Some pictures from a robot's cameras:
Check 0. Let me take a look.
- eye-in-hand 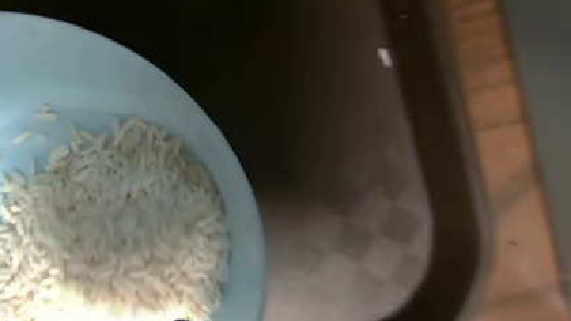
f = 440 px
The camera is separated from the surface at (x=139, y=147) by 135mm.
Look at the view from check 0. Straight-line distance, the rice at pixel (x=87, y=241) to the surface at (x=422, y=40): 123mm.
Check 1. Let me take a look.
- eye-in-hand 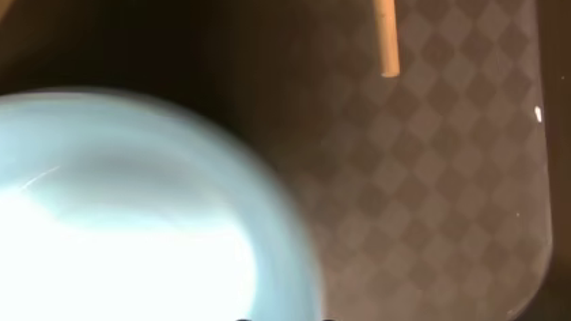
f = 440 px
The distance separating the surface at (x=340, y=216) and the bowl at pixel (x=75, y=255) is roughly 93mm.
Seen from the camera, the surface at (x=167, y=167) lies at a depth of 136mm.
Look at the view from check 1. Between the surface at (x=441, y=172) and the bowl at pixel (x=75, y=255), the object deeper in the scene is the surface at (x=441, y=172).
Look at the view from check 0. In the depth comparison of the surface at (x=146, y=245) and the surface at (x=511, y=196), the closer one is the surface at (x=146, y=245).
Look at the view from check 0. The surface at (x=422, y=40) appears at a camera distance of 146mm.
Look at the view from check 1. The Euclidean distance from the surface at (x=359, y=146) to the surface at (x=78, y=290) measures 110mm.
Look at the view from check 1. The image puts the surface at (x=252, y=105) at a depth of 158mm.
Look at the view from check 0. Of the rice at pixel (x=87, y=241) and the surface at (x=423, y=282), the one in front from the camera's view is the rice at pixel (x=87, y=241).
